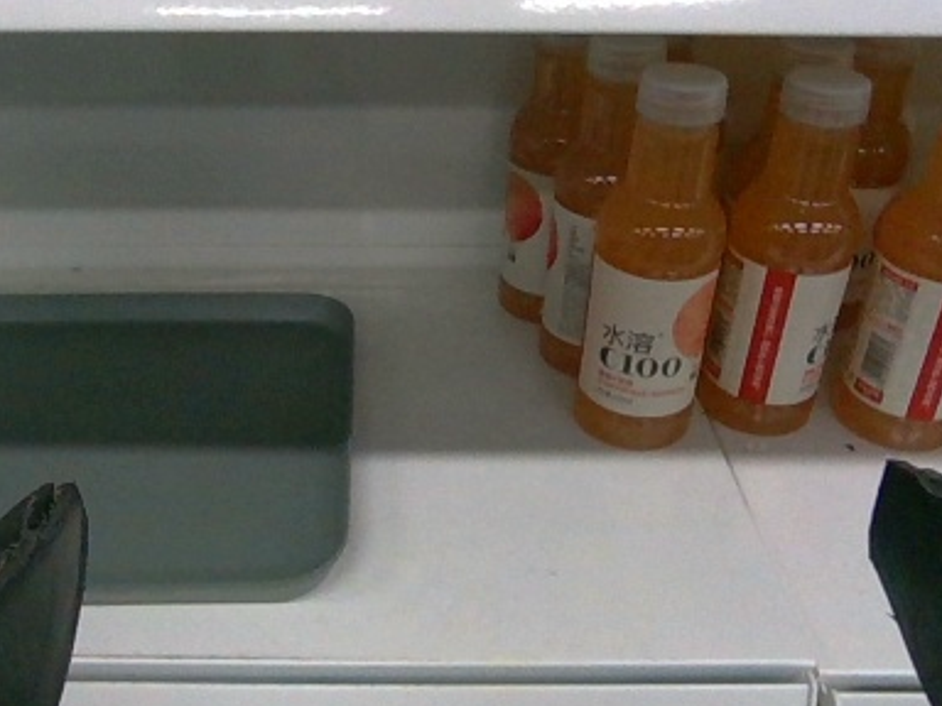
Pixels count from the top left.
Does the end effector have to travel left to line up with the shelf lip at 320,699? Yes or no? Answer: yes
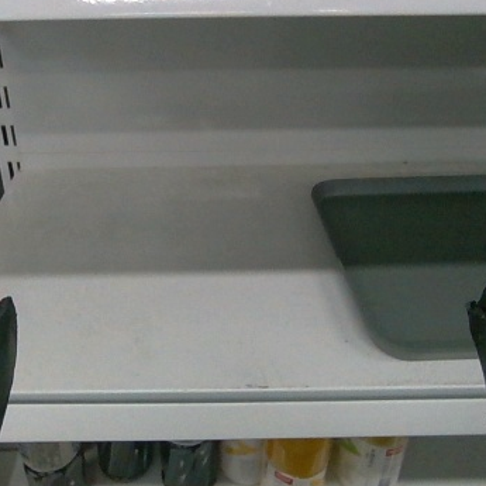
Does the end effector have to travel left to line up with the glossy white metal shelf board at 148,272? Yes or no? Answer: yes
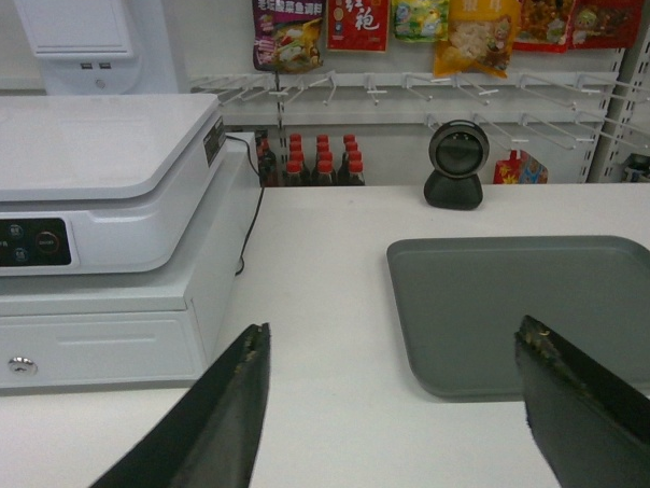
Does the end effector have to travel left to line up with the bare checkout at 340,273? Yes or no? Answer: yes
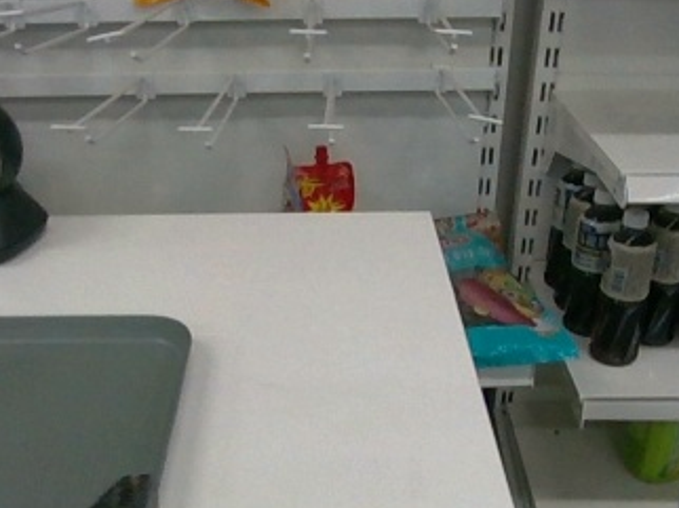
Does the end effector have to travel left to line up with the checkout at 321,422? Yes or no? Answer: yes
